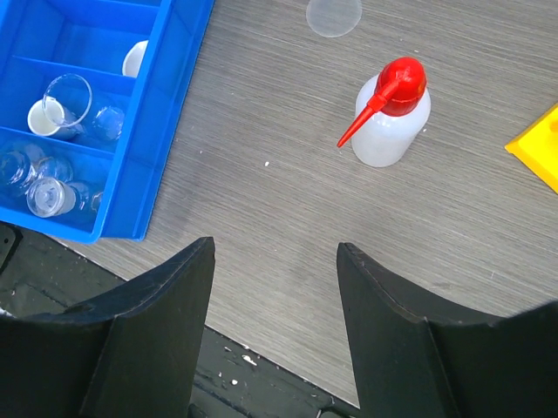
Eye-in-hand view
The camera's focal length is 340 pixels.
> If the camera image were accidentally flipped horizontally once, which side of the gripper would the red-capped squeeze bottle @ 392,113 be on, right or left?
Left
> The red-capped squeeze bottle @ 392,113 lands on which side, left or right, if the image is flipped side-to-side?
Left
